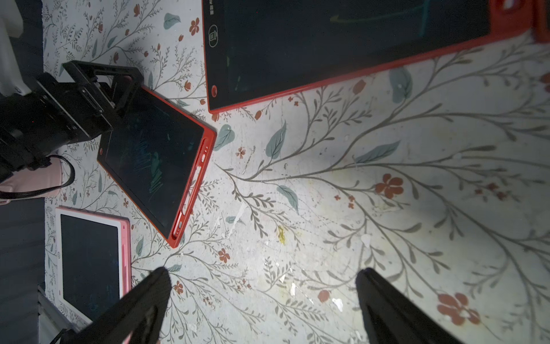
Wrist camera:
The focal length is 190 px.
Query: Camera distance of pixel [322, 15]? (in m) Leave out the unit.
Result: 0.147
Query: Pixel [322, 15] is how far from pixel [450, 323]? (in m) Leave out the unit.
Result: 0.211
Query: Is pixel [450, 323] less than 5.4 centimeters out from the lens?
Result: No
